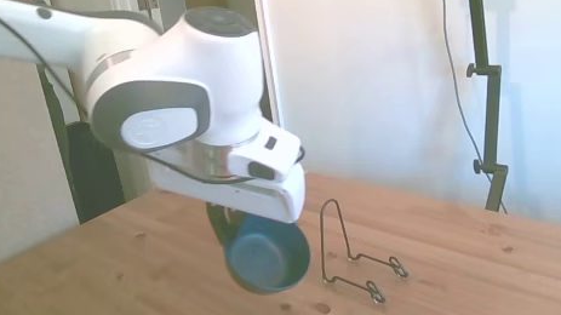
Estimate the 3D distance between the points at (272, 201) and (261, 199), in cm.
1.4
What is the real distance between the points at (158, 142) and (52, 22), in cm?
16.7
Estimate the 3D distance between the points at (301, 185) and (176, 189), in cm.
16.6
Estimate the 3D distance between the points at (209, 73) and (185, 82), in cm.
2.4
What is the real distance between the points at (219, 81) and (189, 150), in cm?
11.9
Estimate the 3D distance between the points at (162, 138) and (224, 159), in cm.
8.8
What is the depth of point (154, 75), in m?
0.449
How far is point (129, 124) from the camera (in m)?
0.441
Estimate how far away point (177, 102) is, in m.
0.449
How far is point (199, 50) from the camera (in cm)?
45.7
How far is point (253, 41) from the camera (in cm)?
48.7
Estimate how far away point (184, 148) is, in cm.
58.3
